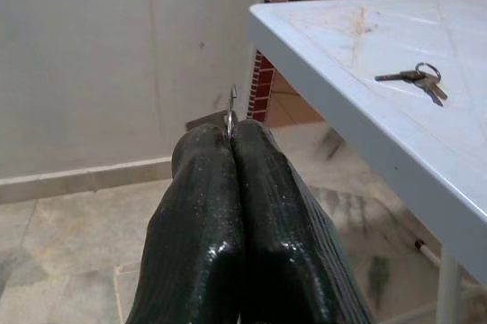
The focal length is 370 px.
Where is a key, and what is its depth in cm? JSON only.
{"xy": [428, 84], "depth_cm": 37.1}
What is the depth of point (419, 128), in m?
0.315
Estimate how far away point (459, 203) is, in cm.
25.5
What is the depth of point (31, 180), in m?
1.081
